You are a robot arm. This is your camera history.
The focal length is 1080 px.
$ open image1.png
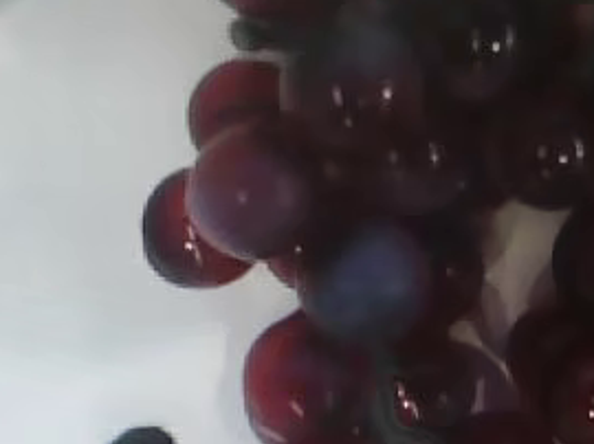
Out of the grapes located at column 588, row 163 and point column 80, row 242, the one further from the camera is point column 80, row 242.
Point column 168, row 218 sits 15.8 cm from the camera.
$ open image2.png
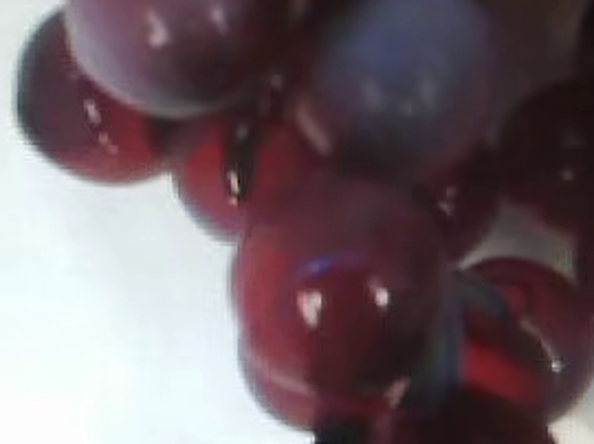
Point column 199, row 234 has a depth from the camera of 14.2 cm.
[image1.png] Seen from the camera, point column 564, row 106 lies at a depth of 14.0 cm.
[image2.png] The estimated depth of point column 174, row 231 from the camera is 14.2 cm.
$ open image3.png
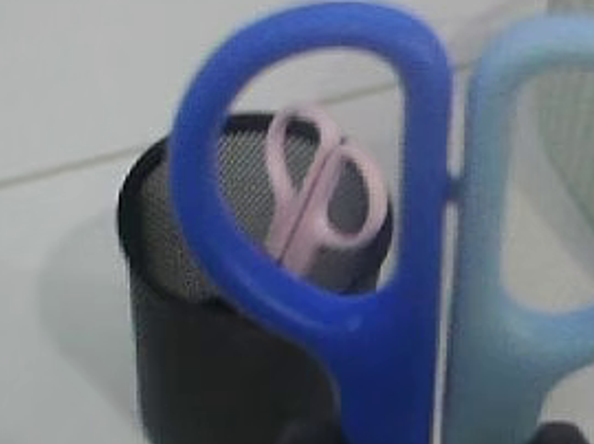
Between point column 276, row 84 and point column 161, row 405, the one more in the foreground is point column 161, row 405.
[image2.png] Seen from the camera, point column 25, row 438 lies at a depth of 15.4 cm.
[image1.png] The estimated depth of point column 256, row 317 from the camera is 18.3 cm.
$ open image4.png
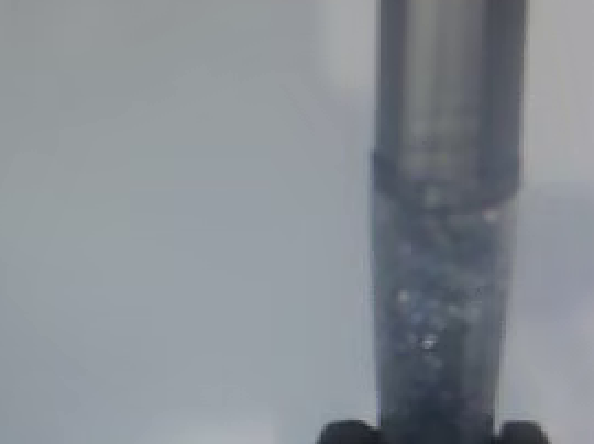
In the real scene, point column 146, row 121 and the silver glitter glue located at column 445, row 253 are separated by 13.6 cm, point to point.
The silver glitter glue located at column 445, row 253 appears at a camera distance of 9.5 cm.
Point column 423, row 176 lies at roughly 9.2 cm from the camera.
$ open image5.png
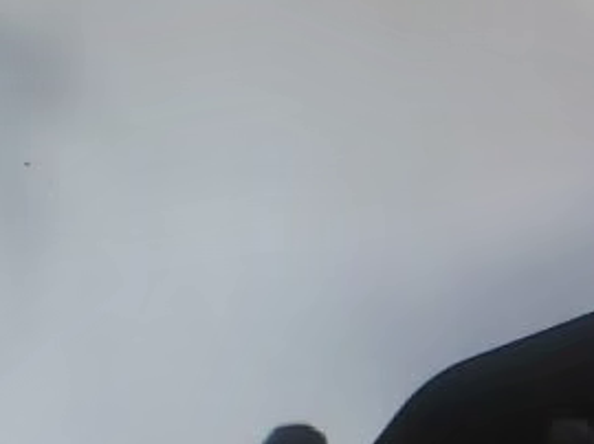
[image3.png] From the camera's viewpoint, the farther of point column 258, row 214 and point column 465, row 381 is point column 258, row 214.
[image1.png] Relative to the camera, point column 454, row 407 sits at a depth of 15.4 cm.
